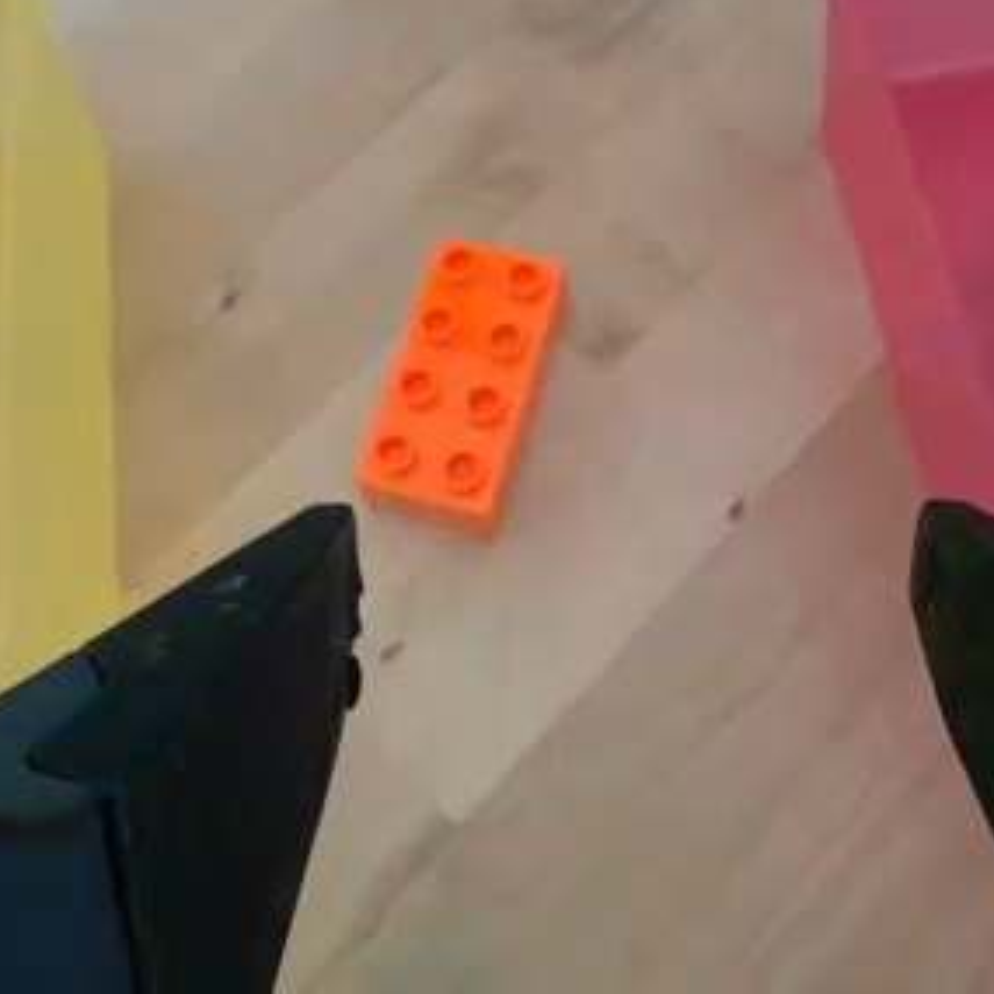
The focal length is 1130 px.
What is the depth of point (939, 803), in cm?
23.0
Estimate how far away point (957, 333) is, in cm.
20.3
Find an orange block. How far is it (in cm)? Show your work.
Pixel: (437, 458)
Edges: (423, 508), (504, 249)
Span in pixels = √((504 − 423)² + (508 − 249)²) = 271 px
Physical span ≈ 6.4 cm
Depth = focal length × physical span / span in pixels = 1130 × 6.4 / 271 = 26.7 cm
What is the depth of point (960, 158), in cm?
28.8
